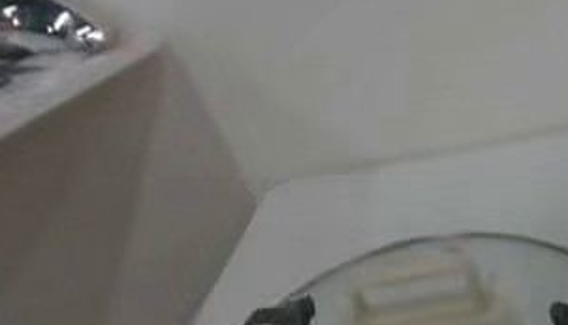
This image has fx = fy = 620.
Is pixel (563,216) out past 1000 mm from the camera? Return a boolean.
False

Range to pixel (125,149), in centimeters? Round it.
80 cm

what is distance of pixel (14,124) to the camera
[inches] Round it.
20 in

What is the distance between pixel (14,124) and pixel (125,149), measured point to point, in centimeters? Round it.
30 cm

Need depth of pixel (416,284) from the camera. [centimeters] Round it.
38 cm

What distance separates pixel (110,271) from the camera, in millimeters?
877 mm

